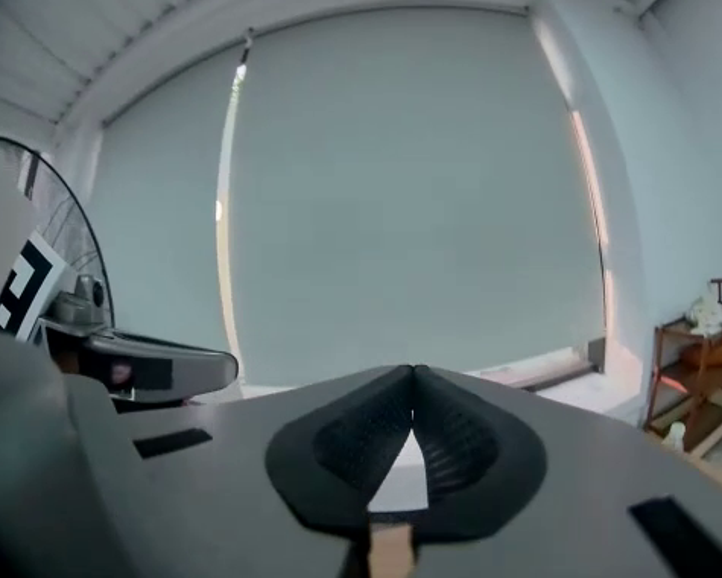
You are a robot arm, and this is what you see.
please estimate depth for the spot at pixel (467, 98)
83.1 centimetres

Guess how far the spot at pixel (306, 189) is from the lens.
102.7 centimetres

Please compute the straight-line distance between the spot at pixel (303, 259) and the spot at pixel (250, 300).
35.1 centimetres

In three-dimensional space, how far apart are the spot at pixel (306, 189) and the spot at pixel (327, 47)?
91.6 centimetres

Relative to the camera, is the spot at pixel (250, 300) nearer than the spot at pixel (440, 139)?
No

How far from the camera would you say the spot at pixel (592, 315) is?
83.1 centimetres

What's the straight distance from the spot at pixel (440, 139) over to the spot at pixel (592, 315)?
120.3 centimetres

